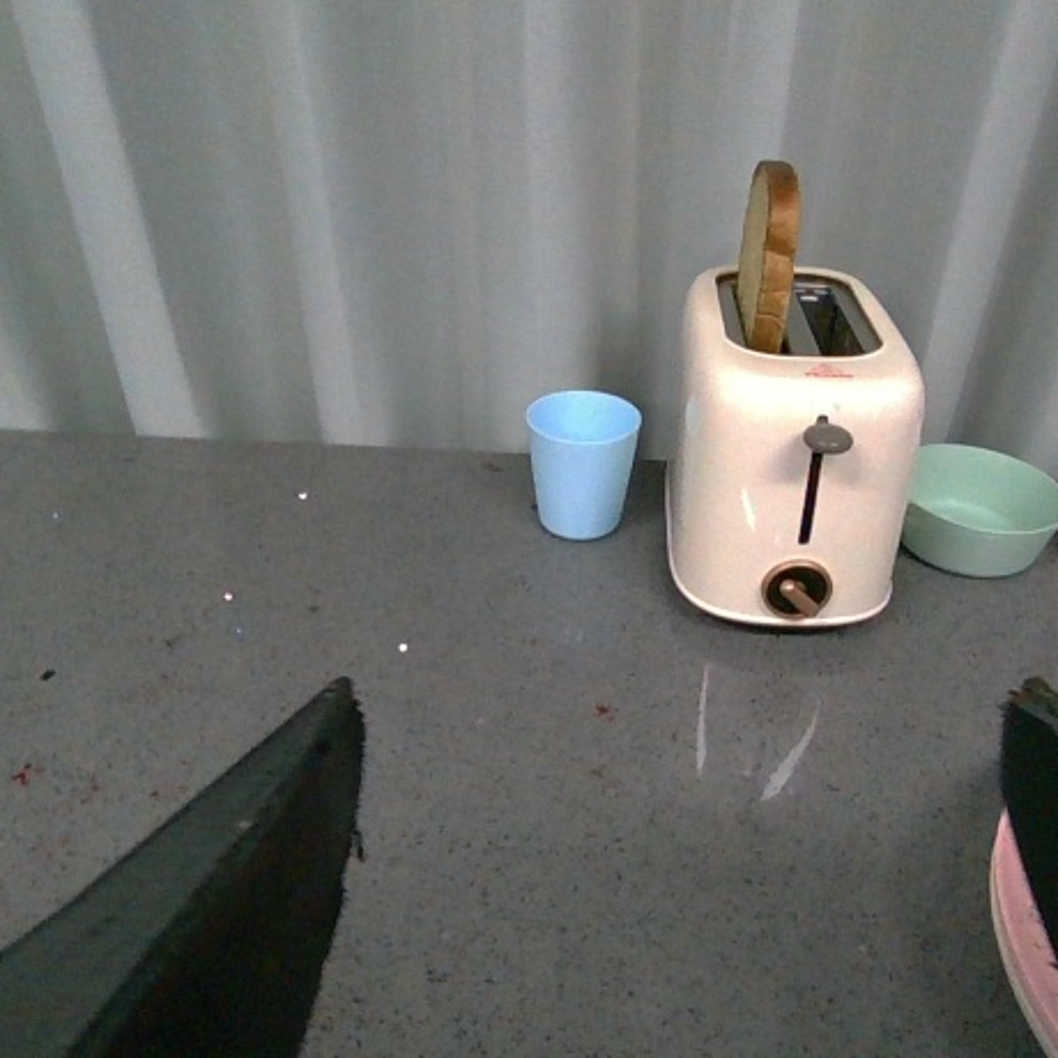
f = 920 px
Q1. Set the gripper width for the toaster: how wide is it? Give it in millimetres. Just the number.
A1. 129

